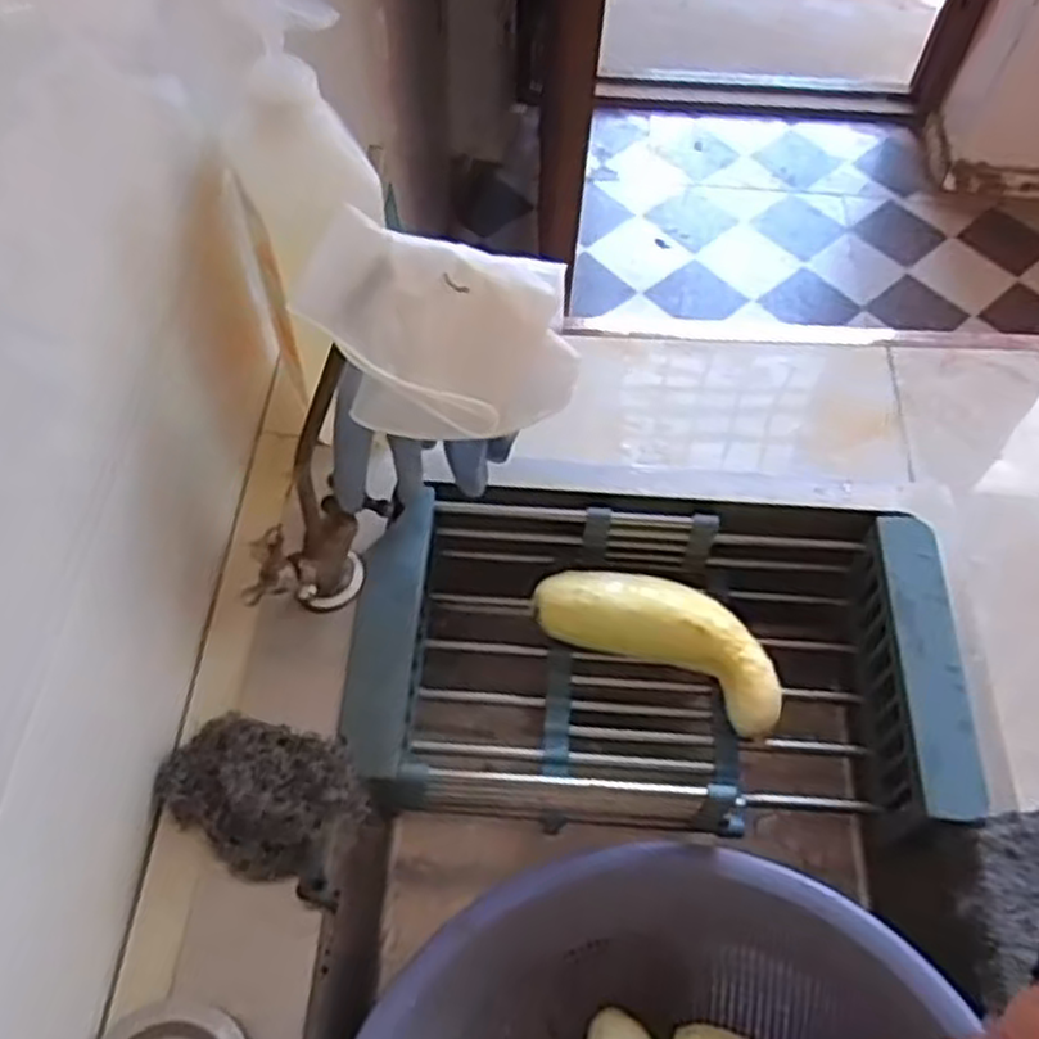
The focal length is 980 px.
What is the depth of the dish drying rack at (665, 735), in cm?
64.2
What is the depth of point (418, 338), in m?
0.443
